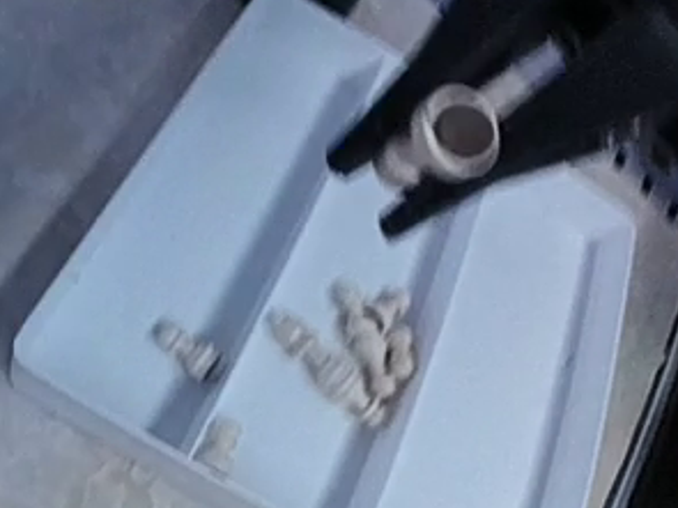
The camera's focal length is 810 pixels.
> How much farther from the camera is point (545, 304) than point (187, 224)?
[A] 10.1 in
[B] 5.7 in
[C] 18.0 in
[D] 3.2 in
D
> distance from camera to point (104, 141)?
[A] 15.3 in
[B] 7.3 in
A
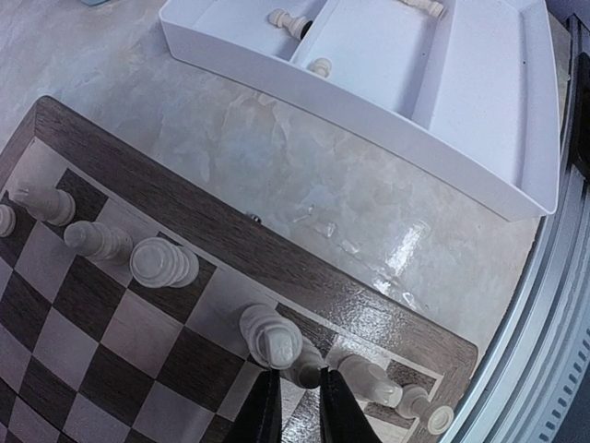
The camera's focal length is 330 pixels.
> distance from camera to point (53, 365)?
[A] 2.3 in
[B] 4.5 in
B
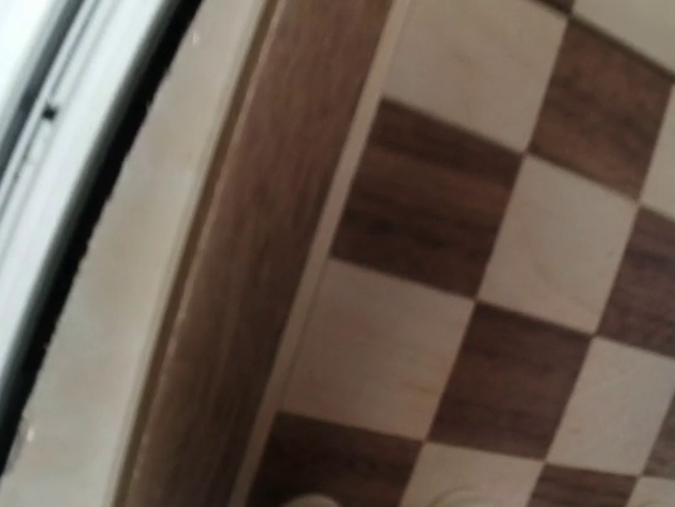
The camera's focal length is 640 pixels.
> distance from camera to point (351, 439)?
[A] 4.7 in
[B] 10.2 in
A
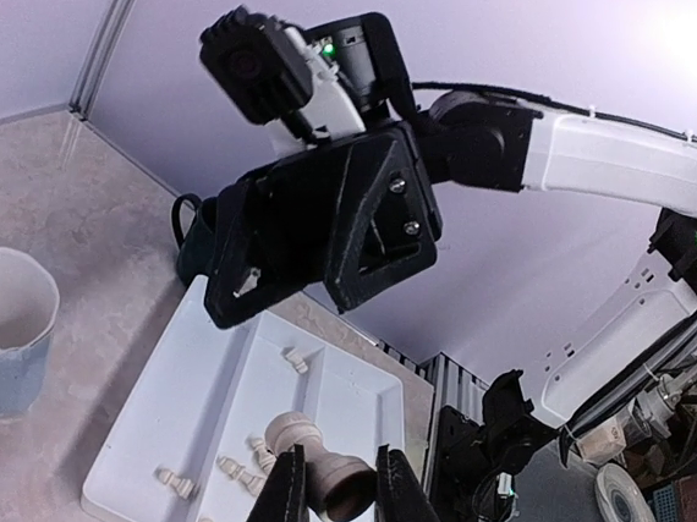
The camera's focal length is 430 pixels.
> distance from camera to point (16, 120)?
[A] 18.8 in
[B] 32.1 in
A
